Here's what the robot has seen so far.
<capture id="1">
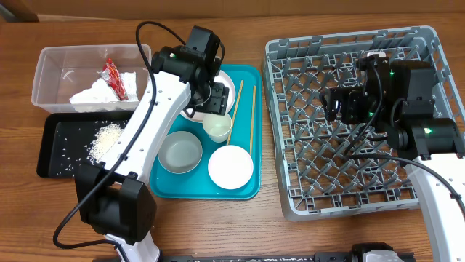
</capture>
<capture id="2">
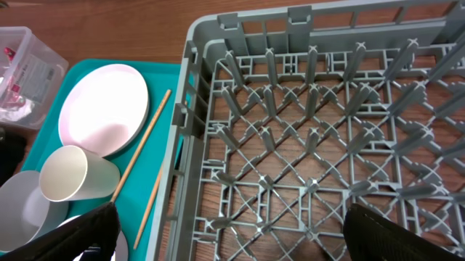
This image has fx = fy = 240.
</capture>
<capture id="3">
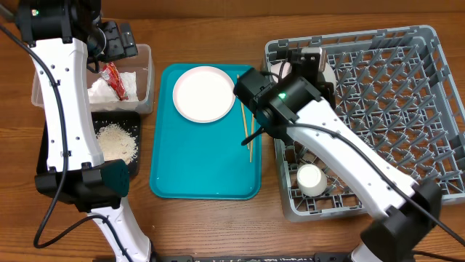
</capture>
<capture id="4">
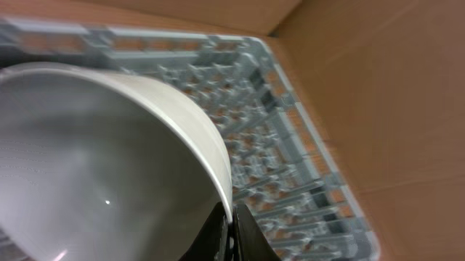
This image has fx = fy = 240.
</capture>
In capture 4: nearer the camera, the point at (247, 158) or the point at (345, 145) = The point at (247, 158).
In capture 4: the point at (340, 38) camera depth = 591 millimetres.
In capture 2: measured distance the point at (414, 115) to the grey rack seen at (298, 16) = 203 millimetres.
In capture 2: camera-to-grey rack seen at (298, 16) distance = 310 millimetres.
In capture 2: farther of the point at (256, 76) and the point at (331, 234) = The point at (256, 76).
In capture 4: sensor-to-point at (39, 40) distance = 268 millimetres.
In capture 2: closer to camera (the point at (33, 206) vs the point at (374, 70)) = The point at (374, 70).
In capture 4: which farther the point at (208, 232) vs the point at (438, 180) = The point at (438, 180).
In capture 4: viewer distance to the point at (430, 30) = 467 millimetres.
